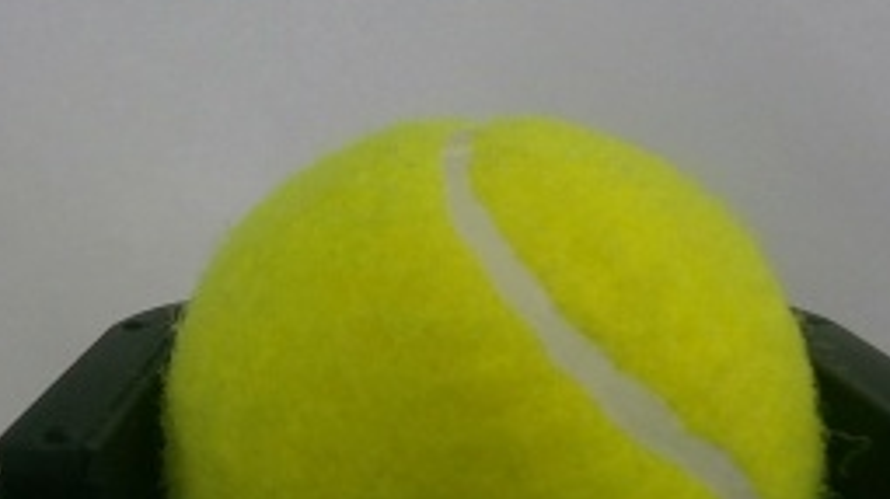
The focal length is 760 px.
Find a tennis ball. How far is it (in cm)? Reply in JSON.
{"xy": [497, 434], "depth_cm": 6.1}
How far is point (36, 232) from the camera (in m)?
0.180
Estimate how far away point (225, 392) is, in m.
0.069
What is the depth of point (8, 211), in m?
0.182
